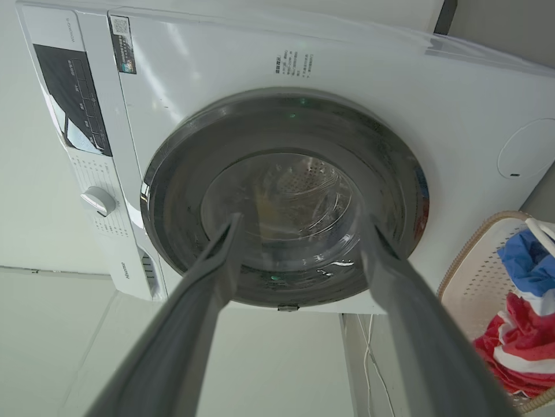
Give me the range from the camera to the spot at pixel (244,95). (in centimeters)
36.8 cm.
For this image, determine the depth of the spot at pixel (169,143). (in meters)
0.390 m.
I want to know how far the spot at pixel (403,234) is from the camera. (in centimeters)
49.0 cm.
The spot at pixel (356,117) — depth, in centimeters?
36.3 cm.
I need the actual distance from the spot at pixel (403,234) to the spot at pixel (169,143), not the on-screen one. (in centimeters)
40.0 cm.
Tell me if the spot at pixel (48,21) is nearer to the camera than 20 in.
Yes.
